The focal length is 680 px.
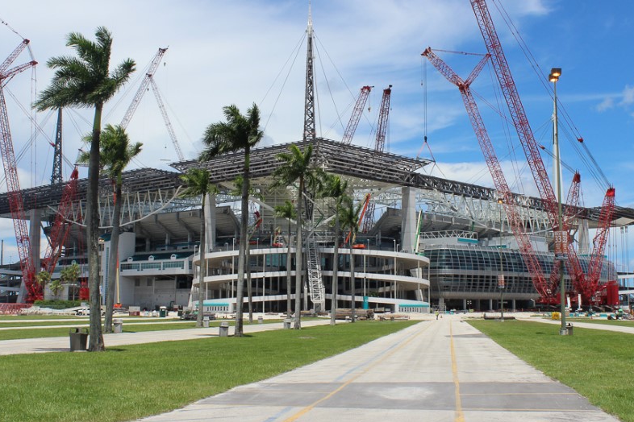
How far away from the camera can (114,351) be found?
94.5 feet

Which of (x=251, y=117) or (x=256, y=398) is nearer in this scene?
(x=256, y=398)

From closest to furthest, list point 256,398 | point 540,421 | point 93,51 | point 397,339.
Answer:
1. point 540,421
2. point 256,398
3. point 93,51
4. point 397,339

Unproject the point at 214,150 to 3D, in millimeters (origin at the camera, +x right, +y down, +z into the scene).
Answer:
(-7409, -4421, 49384)

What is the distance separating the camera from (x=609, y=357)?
2771cm

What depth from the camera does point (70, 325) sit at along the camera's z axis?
2258 inches

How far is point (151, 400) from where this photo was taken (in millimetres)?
14648

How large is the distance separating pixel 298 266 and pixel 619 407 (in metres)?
42.7

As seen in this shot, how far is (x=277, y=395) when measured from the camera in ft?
51.9

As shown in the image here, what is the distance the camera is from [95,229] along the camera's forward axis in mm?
30821

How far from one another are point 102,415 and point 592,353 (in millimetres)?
23693

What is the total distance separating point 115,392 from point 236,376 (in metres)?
4.68

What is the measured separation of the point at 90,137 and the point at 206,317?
3126cm

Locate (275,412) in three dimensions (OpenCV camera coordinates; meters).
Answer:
(-0.80, 3.88, 13.24)

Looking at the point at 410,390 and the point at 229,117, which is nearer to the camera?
the point at 410,390

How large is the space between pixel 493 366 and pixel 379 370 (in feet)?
15.3

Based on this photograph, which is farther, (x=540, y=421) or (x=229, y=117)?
(x=229, y=117)

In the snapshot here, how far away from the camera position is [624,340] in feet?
128

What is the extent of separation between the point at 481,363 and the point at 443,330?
32.5 metres

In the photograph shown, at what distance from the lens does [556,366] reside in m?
23.6

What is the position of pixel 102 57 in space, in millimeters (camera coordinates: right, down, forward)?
(-9742, -6961, 30640)

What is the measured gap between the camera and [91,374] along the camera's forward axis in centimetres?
1954

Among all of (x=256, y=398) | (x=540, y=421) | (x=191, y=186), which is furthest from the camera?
(x=191, y=186)
